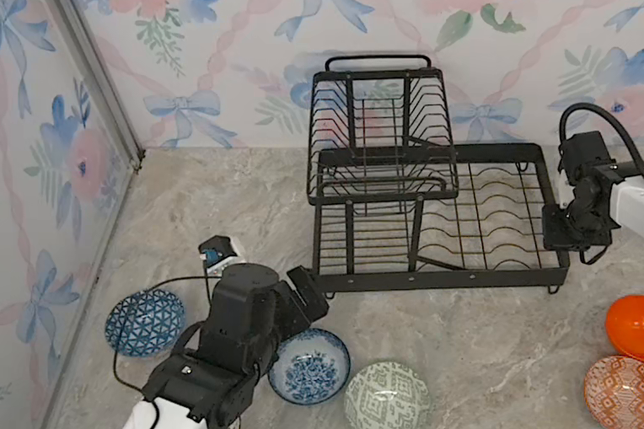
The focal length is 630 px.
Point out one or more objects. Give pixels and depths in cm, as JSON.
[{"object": "red patterned bowl", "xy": [629, 397], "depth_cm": 90.0}, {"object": "green patterned bowl", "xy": [386, 402], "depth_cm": 90.2}]
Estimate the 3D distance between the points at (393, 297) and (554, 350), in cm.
26.5
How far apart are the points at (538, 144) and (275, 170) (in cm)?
49.5
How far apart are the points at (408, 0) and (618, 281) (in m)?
0.575
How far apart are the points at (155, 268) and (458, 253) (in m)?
0.512
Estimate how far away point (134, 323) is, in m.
0.972
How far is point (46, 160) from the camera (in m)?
0.979
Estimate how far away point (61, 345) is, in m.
1.026
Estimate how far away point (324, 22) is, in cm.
104.5
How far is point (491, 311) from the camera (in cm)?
100.9
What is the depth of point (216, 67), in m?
1.117
